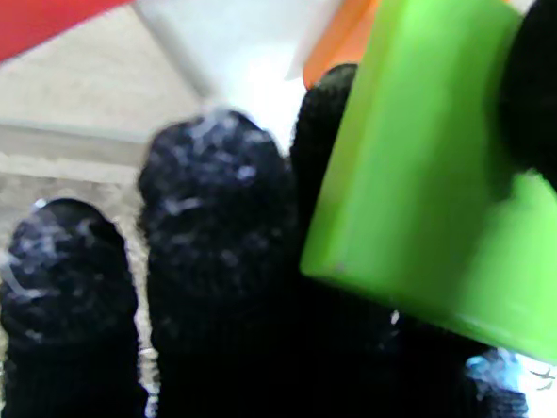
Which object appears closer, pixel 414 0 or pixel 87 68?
pixel 414 0

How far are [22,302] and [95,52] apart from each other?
2.69 inches

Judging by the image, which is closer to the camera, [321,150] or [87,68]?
[321,150]

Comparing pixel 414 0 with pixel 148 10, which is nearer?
pixel 414 0

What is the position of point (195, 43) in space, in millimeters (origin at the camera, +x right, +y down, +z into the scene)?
(-21, -42, 135)

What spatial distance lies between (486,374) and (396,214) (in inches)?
1.71

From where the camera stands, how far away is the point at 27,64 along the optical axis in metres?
0.127

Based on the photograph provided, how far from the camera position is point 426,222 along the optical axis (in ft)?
0.269

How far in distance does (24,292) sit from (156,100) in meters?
0.075

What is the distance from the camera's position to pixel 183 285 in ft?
0.249

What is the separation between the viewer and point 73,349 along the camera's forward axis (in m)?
0.089

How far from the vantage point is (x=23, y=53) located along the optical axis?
0.399ft

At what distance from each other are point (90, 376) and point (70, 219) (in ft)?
0.091

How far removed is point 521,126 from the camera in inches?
3.17

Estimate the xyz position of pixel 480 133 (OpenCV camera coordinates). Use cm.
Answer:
(3.4, -1.3, 8.7)

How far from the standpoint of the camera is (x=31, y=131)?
0.475 feet

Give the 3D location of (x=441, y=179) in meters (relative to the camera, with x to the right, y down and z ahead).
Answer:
(0.027, -0.005, 0.084)

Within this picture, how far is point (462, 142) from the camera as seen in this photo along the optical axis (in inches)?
3.36

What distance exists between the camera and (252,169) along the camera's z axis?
7.6 centimetres

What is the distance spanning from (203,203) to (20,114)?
90mm

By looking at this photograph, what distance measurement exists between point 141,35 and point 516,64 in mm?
87
